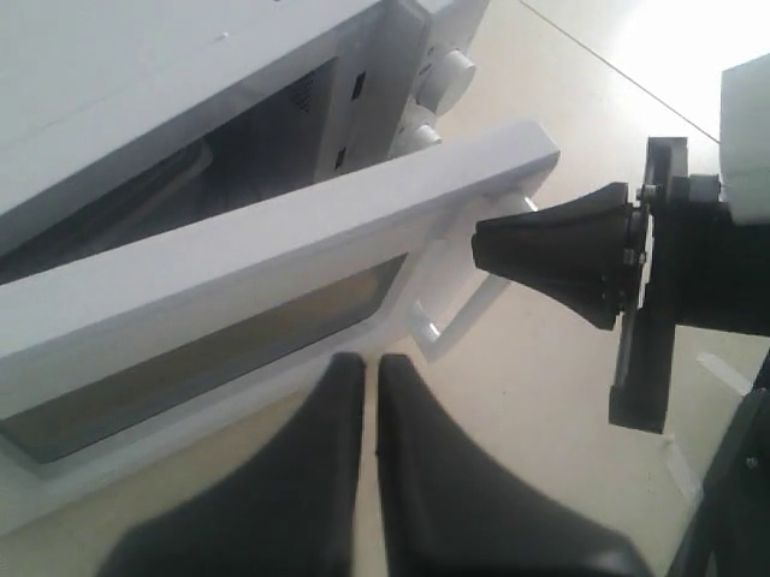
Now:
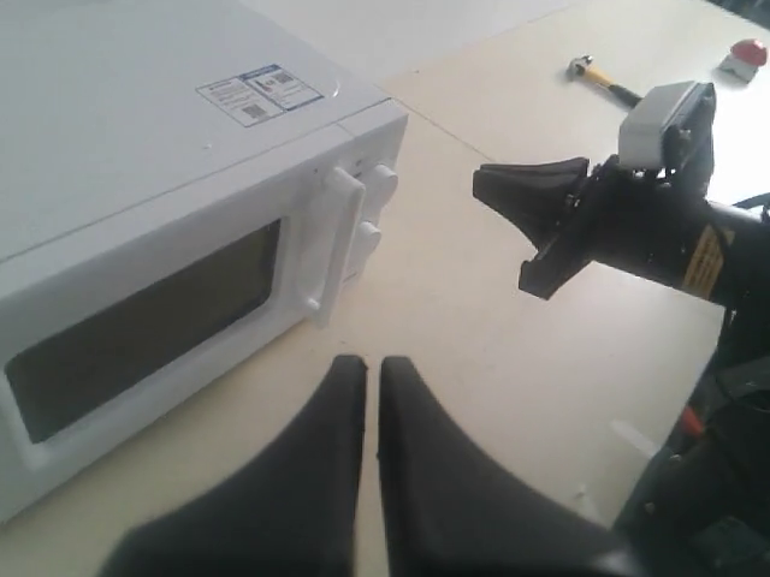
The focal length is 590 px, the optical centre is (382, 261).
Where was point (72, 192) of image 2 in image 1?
[19, 129]
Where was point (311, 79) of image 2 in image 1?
out of view
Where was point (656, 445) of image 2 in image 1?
[747, 383]
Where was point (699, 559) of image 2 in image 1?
out of view
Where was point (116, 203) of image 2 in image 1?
[91, 146]
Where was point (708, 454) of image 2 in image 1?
out of view
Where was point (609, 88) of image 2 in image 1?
out of view
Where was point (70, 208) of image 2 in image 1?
[18, 158]
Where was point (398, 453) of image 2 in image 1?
on the gripper
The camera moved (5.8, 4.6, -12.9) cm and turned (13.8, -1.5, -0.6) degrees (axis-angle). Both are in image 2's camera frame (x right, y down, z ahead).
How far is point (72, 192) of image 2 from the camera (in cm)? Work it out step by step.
Same point in image 1: (19, 129)
Lens distortion: small
With the camera's turn undone = (19, 129) rotated by (-13.8, 1.5, 0.6) degrees = (49, 271)
Parallax in y = 271 - 192 = 79 px
Pixels from centre = 271 - 261 = 10 px
Depth = (focal length · move down - pixels from centre · move ahead) / parallax = (590 · 4.6 - 10 · (-12.9)) / 79 = (2714 - (-129)) / 79 = 2843 / 79 = 36.0 cm
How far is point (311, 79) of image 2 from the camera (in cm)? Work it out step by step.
Same point in image 1: out of view, so can't triangulate
Depth by eye ≈ 49.8 cm
